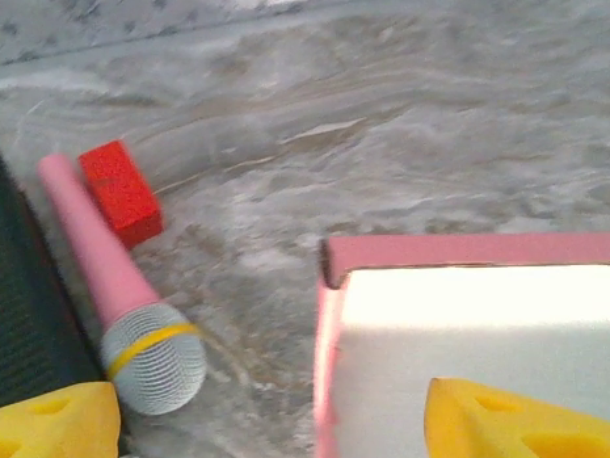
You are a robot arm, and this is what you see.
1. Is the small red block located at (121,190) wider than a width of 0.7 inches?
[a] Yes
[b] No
[a]
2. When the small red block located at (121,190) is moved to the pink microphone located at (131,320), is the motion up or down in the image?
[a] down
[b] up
[a]
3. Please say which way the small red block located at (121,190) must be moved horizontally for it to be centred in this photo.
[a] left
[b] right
[b]
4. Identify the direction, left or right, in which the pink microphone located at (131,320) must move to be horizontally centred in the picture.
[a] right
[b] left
[a]
